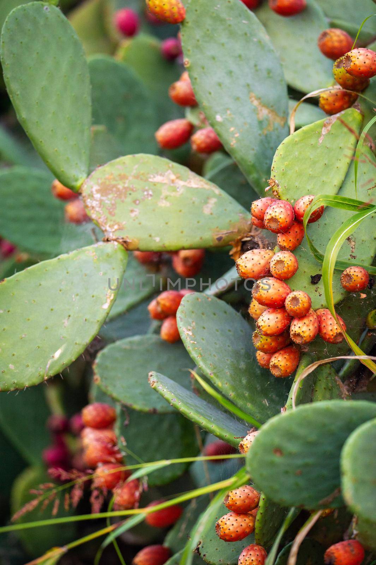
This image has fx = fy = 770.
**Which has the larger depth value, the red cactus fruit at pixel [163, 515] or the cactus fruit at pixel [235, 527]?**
red cactus fruit

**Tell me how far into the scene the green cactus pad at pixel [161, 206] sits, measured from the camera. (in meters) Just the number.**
1.35

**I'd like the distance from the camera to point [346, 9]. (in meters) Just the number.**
1.57

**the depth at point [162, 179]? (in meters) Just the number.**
1.36

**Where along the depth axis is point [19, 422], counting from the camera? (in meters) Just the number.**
1.87

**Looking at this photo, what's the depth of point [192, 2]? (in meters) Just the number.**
1.36

